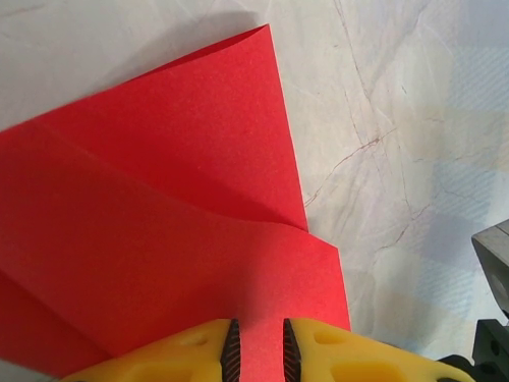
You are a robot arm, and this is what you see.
Q1. up/down in my cam frame to face the red paper seen at (82, 228)
A1. To point right at the red paper seen at (82, 228), the image-frame shift for the gripper is up.

Q2. Give me the side offset to the red paper seen at (82, 228), measured from the fingertips.
A2. The left/right displacement of the red paper seen at (82, 228) relative to the tool tip is 2.8 cm left.

